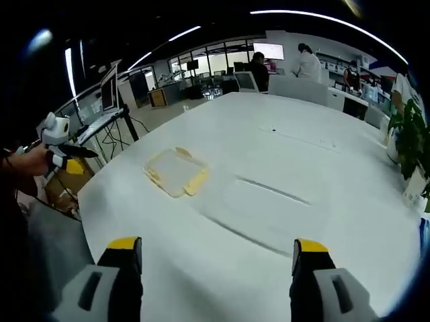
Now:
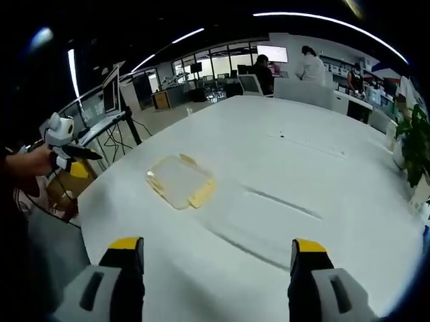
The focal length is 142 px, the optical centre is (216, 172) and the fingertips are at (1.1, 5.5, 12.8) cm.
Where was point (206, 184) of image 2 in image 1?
[200, 173]
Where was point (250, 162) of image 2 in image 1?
[242, 154]
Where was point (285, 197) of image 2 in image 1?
[276, 185]
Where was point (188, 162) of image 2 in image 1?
[184, 155]
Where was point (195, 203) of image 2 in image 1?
[189, 191]
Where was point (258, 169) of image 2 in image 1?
[250, 160]
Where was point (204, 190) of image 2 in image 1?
[198, 179]
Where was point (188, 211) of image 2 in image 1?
[183, 199]
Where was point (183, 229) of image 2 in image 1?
[178, 215]
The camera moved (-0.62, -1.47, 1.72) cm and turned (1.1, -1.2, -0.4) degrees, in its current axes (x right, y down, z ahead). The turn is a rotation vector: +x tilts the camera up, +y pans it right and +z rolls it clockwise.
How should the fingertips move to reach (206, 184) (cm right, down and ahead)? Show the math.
Same point in image 1: (200, 173)
Lens distortion: small
Without the rotation = (200, 173) rotated by (-1.1, 1.2, 0.4) degrees = (203, 176)
Parallax in y = 176 - 184 = -8 px, too small to triangulate
Depth ≈ 27.7 cm
Right of the camera = (x - centre x) × depth / focal length = (206 - 216) × 27.7 / 142 = -2.0 cm
Down from the camera = (y - centre y) × depth / focal length = (184 - 172) × 27.7 / 142 = 2.3 cm
From the fingertips = (right, down, depth) - fingertips = (-2.0, 2.3, 27.7) - (1.1, 5.5, 12.8) = (-3.1, -3.2, 14.9) cm
Would the fingertips close on that exact spot? no
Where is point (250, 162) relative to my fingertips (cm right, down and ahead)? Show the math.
Same point in image 1: (242, 154)
Lens distortion: small
Without the rotation = (242, 154) rotated by (-1.1, 1.2, 0.4) degrees = (245, 157)
Parallax in x = 245 - 250 = -5 px, too small to triangulate
Depth ≈ 32.8 cm
Right of the camera = (x - centre x) × depth / focal length = (250 - 216) × 32.8 / 142 = 7.9 cm
Down from the camera = (y - centre y) × depth / focal length = (162 - 172) × 32.8 / 142 = -2.3 cm
From the fingertips = (right, down, depth) - fingertips = (7.9, -2.3, 32.8) - (1.1, 5.5, 12.8) = (6.8, -7.8, 20.0) cm
Would the fingertips close on that exact spot? no
